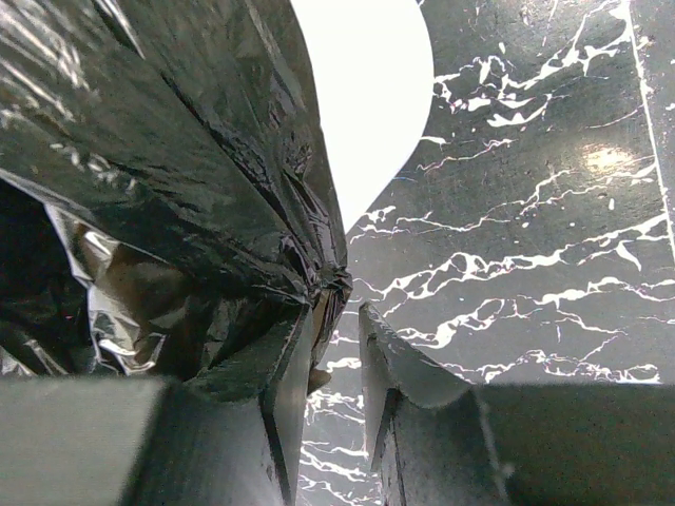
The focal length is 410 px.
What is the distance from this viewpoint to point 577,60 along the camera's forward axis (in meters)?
0.242

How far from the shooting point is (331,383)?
1.593ft

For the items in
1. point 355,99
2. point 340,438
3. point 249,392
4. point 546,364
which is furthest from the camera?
point 340,438

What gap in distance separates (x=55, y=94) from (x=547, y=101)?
267 millimetres

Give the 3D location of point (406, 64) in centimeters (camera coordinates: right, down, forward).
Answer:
(4.7, -13.5, 28.7)

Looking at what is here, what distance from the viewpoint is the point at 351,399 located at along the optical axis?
0.482 metres

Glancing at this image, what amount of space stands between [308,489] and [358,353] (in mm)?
328

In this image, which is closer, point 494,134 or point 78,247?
point 78,247

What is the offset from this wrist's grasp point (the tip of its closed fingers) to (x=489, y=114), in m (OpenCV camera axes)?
(0.104, -0.116, 0.127)

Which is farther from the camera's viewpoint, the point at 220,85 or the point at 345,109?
the point at 345,109

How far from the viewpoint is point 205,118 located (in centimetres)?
10.4

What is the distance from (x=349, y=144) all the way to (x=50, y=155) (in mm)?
271

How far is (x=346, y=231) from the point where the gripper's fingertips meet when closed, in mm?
230

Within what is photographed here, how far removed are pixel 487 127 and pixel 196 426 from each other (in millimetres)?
285

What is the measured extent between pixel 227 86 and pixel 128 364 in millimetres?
75

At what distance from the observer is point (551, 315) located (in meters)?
0.322

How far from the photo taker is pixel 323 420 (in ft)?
1.731

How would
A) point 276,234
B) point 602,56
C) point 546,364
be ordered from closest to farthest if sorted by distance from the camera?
1. point 276,234
2. point 602,56
3. point 546,364

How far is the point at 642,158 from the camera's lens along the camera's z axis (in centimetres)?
24.9

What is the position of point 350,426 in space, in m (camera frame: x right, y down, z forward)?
(0.014, 0.211, 0.508)

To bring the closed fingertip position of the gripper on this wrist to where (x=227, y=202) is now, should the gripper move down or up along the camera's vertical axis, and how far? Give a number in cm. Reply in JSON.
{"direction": "up", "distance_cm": 3.4}

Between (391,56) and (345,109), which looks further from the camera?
(345,109)

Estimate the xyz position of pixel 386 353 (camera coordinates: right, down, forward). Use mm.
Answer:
(11, 22, 93)

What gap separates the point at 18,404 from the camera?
0.033 metres

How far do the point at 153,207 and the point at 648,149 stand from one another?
0.280 m

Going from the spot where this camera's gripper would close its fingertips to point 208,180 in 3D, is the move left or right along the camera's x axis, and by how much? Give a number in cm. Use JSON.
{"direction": "left", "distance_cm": 3.2}

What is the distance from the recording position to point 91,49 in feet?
0.268
